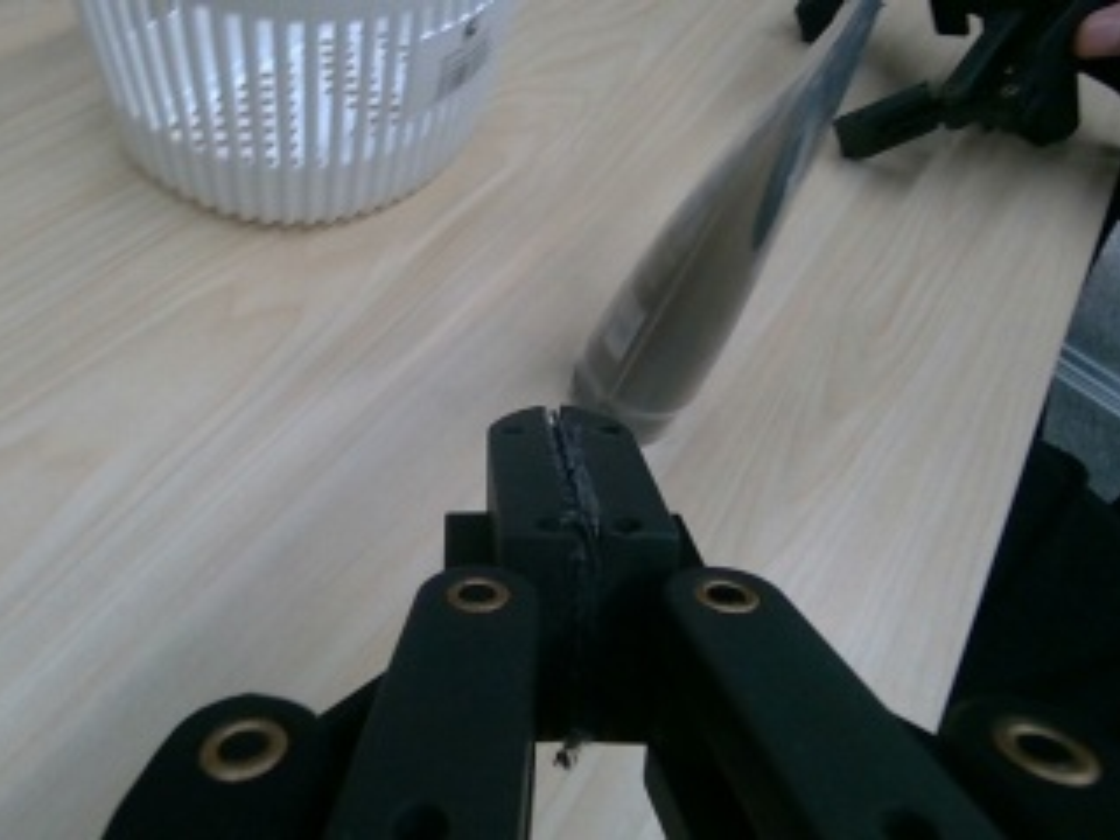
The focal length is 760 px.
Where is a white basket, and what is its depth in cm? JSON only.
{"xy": [299, 103], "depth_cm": 22.4}
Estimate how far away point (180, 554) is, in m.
0.206
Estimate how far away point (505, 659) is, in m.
0.065
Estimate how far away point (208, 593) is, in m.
0.202
